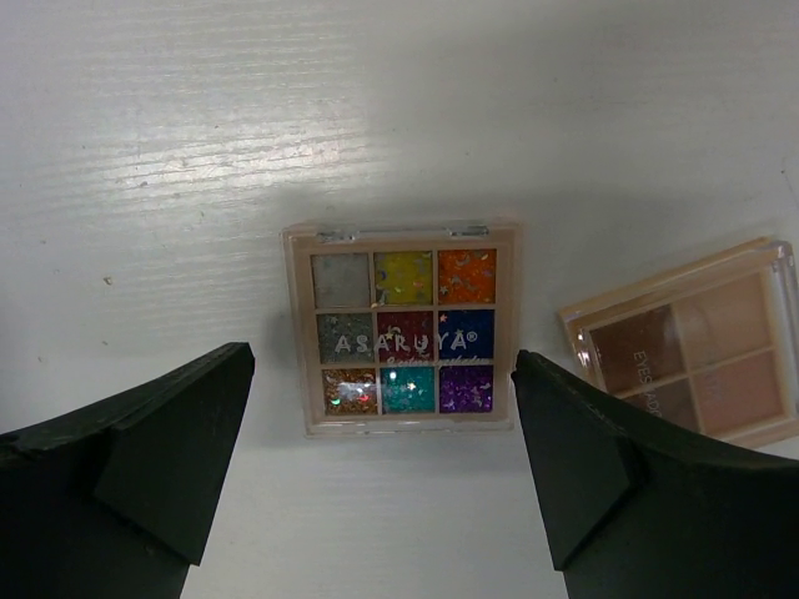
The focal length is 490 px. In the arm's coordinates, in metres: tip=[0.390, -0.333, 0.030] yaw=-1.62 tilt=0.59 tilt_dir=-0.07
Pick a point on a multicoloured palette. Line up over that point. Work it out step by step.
Multicoloured palette: at (402, 328)
Spot straight below the gripper: (380, 347)
Error right in the image: about 0.008 m
Error up in the image: about 0.006 m
Image right, in the arm's axes = (cos(yaw), sin(yaw)) = (cos(-1.62), sin(-1.62)) = (-0.049, -0.999)
Image up, in the arm's axes = (-sin(yaw), cos(yaw)) = (0.999, -0.049)
Move = error right * image right + error up * image up = 0.008 * (-0.049, -0.999) + 0.006 * (0.999, -0.049) = (0.006, -0.008) m
Goal = tip + move = (0.390, -0.333) + (0.006, -0.008) = (0.396, -0.341) m
Distance to move = sqrt(0.006^2 + (-0.008)^2) = 0.010 m
Lined up before moving (within 0.02 m)? 0.010 < 0.02, so yes
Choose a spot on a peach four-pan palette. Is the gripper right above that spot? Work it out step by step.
Peach four-pan palette: at (688, 355)
Spot straight below the gripper: (380, 347)
Error right in the image: about 0.100 m
Error up in the image: about -0.002 m
Image right, in the arm's axes = (cos(yaw), sin(yaw)) = (cos(-1.62), sin(-1.62)) = (-0.049, -0.999)
Image up, in the arm's axes = (-sin(yaw), cos(yaw)) = (0.999, -0.049)
Move = error right * image right + error up * image up = 0.100 * (-0.049, -0.999) + (-0.002) * (0.999, -0.049) = (-0.007, -0.100) m
Goal = tip + move = (0.390, -0.333) + (-0.007, -0.100) = (0.383, -0.433) m
Distance to move = sqrt((-0.007)^2 + (-0.100)^2) = 0.100 m
Lined up (within 0.02 m)? 0.100 >= 0.02, so no
